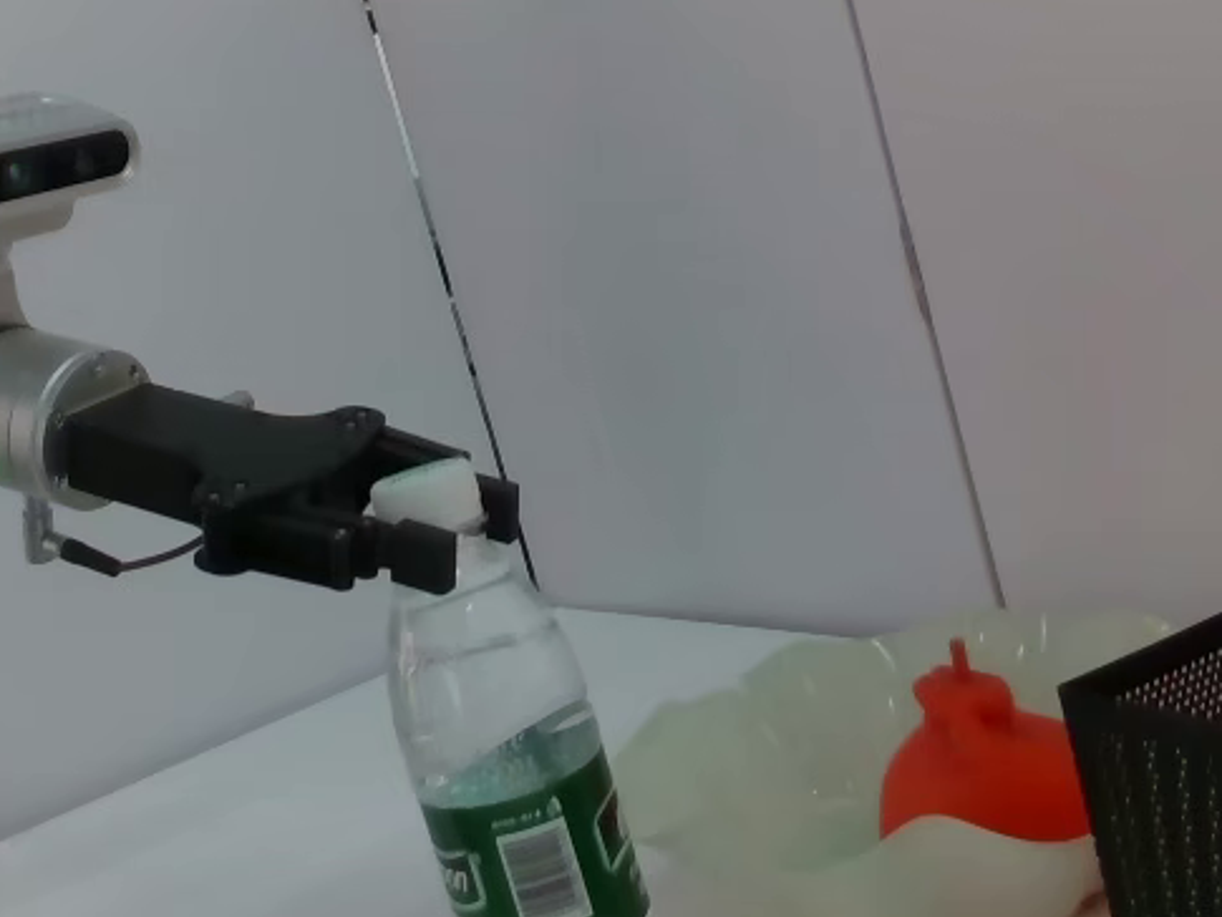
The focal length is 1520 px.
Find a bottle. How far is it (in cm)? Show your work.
Location: (497, 731)
Endpoints: (417, 789), (597, 734)
Size in pixels = √((597 - 417)² + (789 - 734)²) = 188 px
Real size ≈ 5.6 cm
Distance = focal length × real size / size in pixels = 1520 × 5.6 / 188 = 45.3 cm
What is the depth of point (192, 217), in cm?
98.4
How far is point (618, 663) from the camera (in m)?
0.91
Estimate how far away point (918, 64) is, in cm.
69.6
